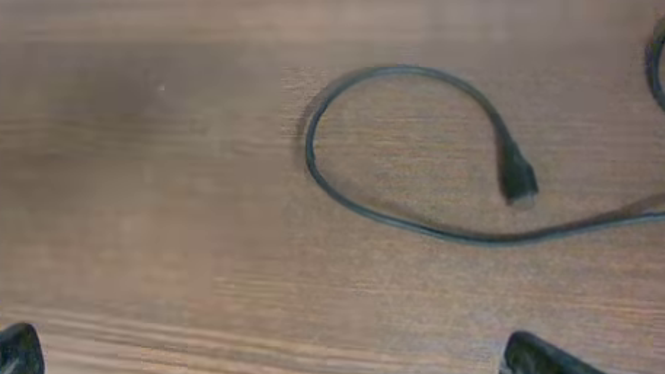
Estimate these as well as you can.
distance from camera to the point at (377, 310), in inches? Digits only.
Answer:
13.4
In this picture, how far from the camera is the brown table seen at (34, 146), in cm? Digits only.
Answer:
37.5
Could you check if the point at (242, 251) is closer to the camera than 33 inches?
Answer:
yes
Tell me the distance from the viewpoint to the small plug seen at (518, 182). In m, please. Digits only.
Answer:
0.365
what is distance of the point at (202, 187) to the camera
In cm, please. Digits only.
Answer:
36.6
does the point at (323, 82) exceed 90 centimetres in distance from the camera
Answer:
no
